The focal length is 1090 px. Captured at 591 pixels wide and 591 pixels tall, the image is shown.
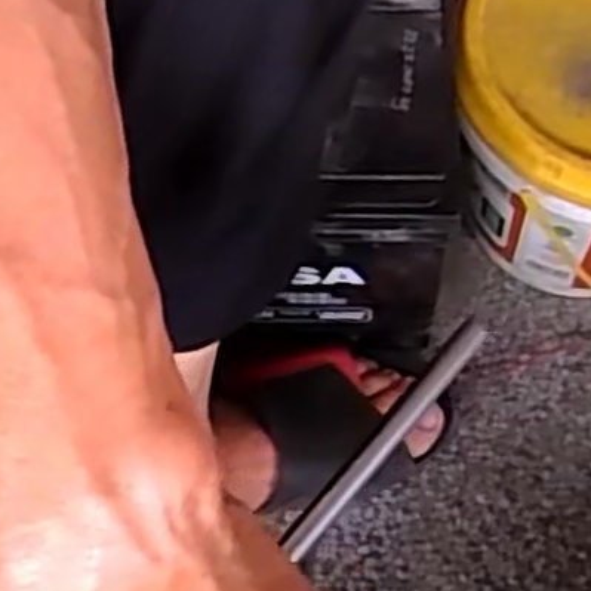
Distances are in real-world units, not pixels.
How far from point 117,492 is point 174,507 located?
1.3cm

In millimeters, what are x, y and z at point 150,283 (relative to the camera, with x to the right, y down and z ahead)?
(-32, -3, 241)

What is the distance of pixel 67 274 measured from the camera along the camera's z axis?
0.226 meters

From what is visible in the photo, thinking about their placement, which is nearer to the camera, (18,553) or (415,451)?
(18,553)

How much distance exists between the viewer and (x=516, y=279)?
0.665 m

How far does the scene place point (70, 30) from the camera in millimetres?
234

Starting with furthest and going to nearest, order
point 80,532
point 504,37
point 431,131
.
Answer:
point 504,37
point 431,131
point 80,532

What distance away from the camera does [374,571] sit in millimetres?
610

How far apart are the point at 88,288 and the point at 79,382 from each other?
2.0 centimetres

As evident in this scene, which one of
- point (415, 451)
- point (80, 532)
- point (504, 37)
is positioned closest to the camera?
point (80, 532)

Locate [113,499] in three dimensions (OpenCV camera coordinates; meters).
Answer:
(-0.036, 0.041, 0.221)

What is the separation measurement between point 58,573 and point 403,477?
42.5cm

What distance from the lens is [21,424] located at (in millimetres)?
222

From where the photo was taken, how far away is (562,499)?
2.032 feet

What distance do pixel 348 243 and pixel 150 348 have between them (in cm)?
27.3

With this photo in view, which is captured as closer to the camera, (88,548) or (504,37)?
(88,548)

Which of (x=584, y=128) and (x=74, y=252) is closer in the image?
(x=74, y=252)

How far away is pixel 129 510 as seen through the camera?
0.221m

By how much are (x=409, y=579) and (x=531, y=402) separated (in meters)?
0.127

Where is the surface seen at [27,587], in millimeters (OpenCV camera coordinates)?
(-54, 59, 224)

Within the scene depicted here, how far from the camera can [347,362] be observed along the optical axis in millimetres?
610

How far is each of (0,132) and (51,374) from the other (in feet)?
0.165

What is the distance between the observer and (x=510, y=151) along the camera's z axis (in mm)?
517
